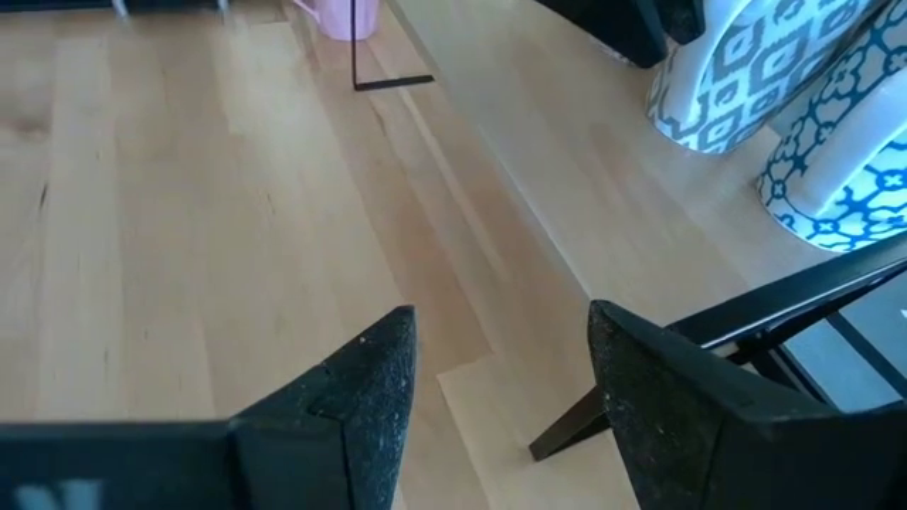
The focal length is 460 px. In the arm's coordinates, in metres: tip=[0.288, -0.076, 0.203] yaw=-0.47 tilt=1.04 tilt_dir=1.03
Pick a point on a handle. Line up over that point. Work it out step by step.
Handle: pixel (873, 122)
Going straight down, the gripper lands at: (428, 509)
Gap right in the image ~ 0.164 m
Gap up in the image ~ 0.108 m
Image right, in the arm's axes = (cos(yaw), sin(yaw)) = (cos(-0.47), sin(-0.47)) = (0.892, -0.453)
Image up, in the arm's axes = (-sin(yaw), cos(yaw)) = (0.453, 0.892)
Move = gap right * image right + gap up * image up = 0.164 * (0.892, -0.453) + 0.108 * (0.453, 0.892) = (0.195, 0.022) m
New position = tip + move = (0.288, -0.076) + (0.195, 0.022) = (0.483, -0.054) m
Length of the move = sqrt(0.195**2 + 0.022**2) = 0.196 m
Lined up before the move (within 0.02 m)? 0.196 >= 0.02, so no
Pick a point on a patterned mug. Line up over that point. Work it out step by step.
Patterned mug: pixel (832, 179)
Going straight down, the gripper lands at: (428, 509)
Gap right in the image ~ 0.171 m
Gap up in the image ~ 0.108 m
Image right, in the arm's axes = (cos(yaw), sin(yaw)) = (cos(-0.47), sin(-0.47)) = (0.892, -0.453)
Image up, in the arm's axes = (-sin(yaw), cos(yaw)) = (0.453, 0.892)
Move = gap right * image right + gap up * image up = 0.171 * (0.892, -0.453) + 0.108 * (0.453, 0.892) = (0.201, 0.019) m
New position = tip + move = (0.288, -0.076) + (0.201, 0.019) = (0.489, -0.057) m
Length of the move = sqrt(0.201**2 + 0.019**2) = 0.202 m
Lined up before the move (within 0.02 m)? 0.202 >= 0.02, so no
